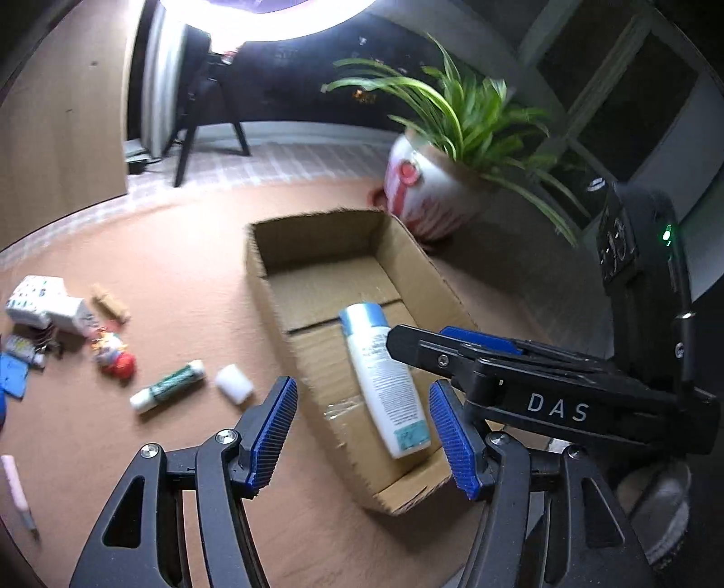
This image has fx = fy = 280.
For my depth test, please say which of point (x=159, y=366) and point (x=406, y=362) is the farther object.
a. point (x=406, y=362) b. point (x=159, y=366)
Answer:
b
Point (x=485, y=424) — depth?
a. 0.082m b. 0.377m c. 0.176m
Answer:
a
Nearer to camera: point (x=411, y=160), or point (x=268, y=511)?
a. point (x=268, y=511) b. point (x=411, y=160)
Answer:
a
At what distance from the camera does point (x=135, y=312) appear?
a. 0.199m b. 0.066m c. 0.115m
Answer:
a
What's the distance to point (x=512, y=287) from the camera position?
a. 0.458m b. 0.277m
Answer:
a
